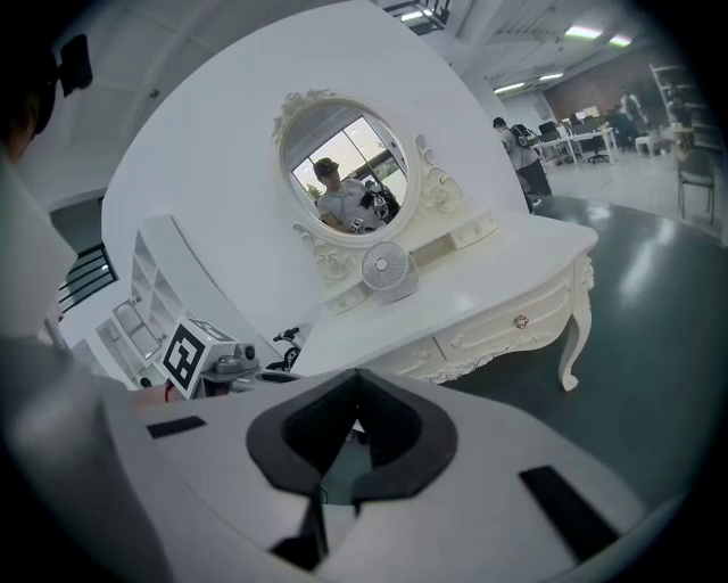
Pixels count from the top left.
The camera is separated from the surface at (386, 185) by 63.1cm.
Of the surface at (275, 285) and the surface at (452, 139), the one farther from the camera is the surface at (275, 285).
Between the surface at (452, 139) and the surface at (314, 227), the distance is 64.6cm.
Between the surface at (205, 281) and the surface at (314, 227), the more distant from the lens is the surface at (205, 281).
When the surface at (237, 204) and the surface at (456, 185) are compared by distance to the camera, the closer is the surface at (456, 185).
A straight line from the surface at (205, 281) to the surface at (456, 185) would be 143.1cm long.
